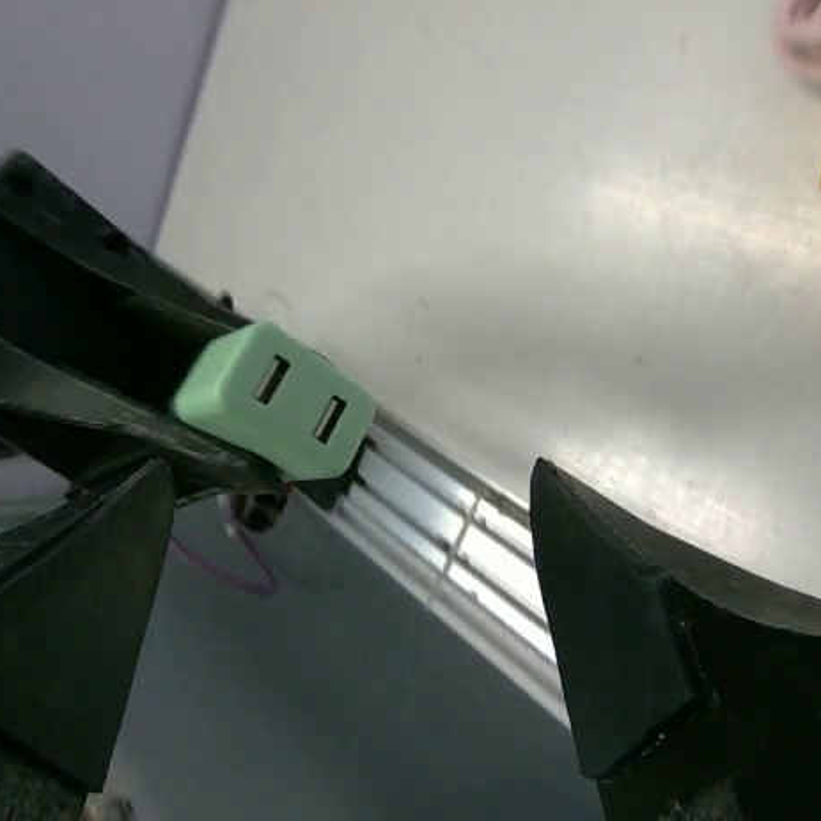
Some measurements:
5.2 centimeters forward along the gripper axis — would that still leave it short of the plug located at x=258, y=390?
no

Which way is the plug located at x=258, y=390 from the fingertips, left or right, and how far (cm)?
left 2.3 centimeters

